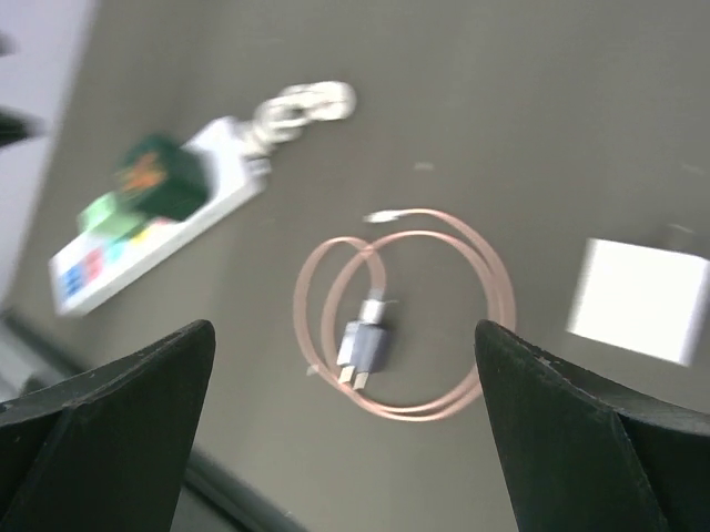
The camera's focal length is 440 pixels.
**Question:** Need the left-right offset of the white power strip at pixel (94, 266) wrt the fingertips.
Options: 11.2 inches to the left | 11.2 inches to the right
**Answer:** 11.2 inches to the left

**Question:** What's the range from the camera to the white power strip at pixel (94, 266)?
Options: 59.8 inches | 106.7 inches | 33.5 inches | 18.8 inches
**Answer:** 18.8 inches

